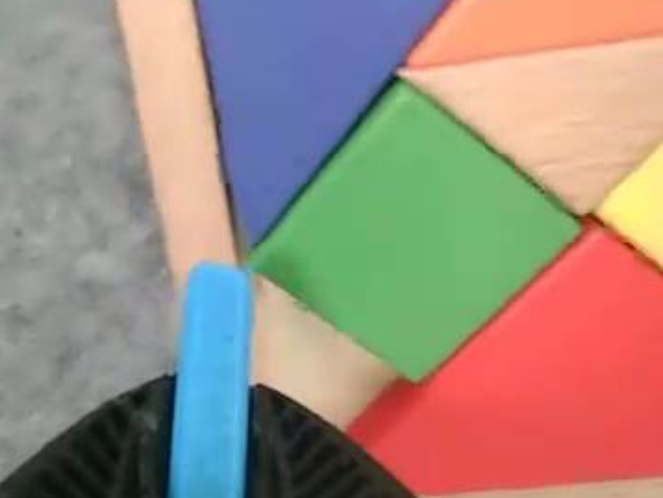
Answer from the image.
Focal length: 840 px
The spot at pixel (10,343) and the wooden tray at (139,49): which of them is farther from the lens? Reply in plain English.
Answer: The spot at pixel (10,343) is further away.
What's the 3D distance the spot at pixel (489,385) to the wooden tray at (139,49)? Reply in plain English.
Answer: The distance is about 78 mm.
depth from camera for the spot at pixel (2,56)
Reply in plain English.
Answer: It's roughly 120 mm from the lens.
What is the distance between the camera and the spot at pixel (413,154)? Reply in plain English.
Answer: Roughly 123 mm.
